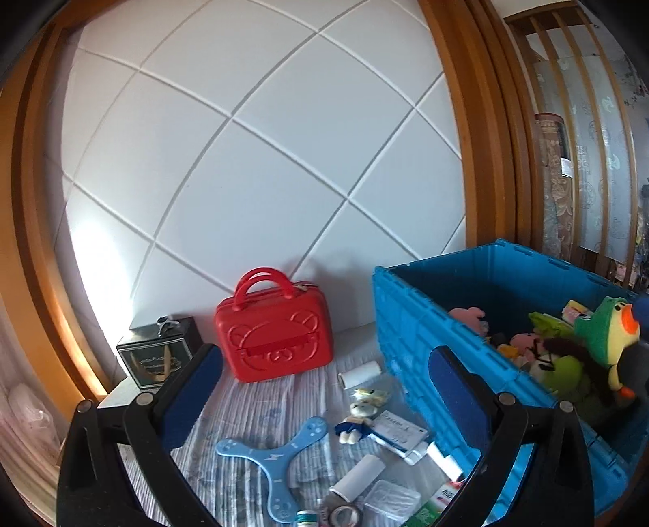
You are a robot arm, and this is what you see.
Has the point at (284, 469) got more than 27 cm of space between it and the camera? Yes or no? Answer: Yes
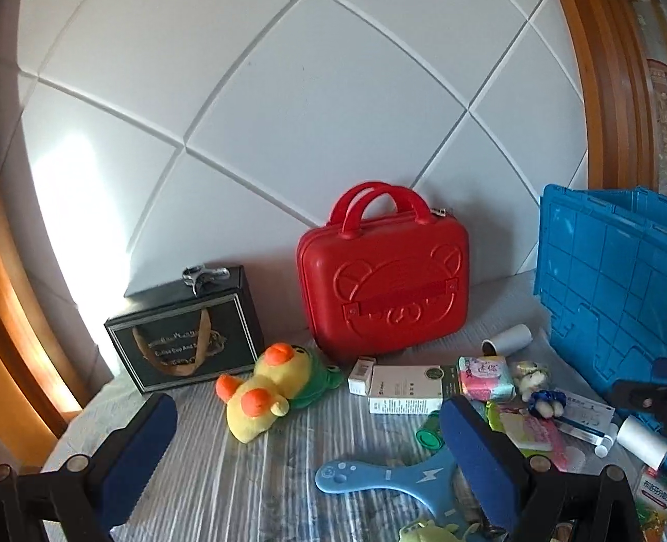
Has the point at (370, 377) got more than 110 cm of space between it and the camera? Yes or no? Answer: No
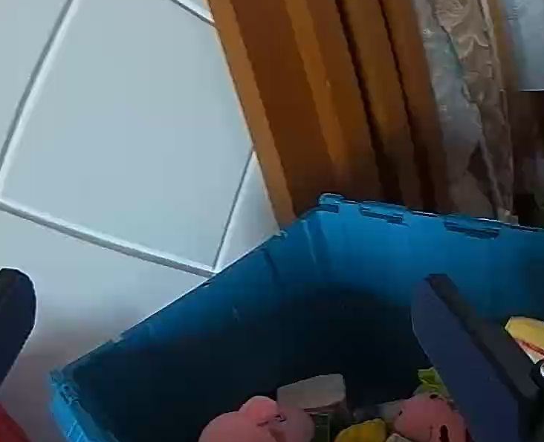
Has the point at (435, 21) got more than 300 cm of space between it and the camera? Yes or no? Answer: No
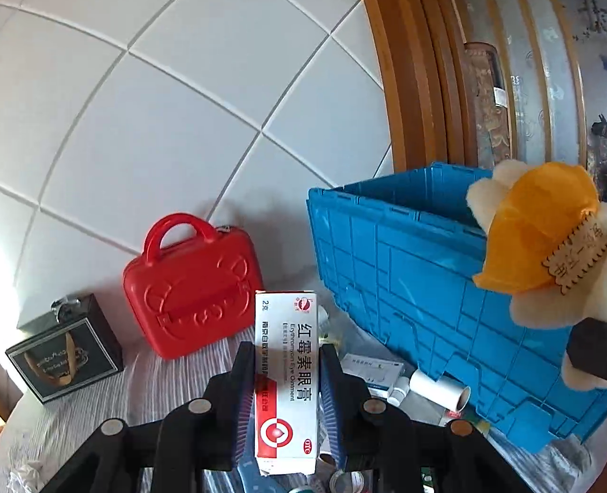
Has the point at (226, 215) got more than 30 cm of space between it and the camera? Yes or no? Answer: Yes
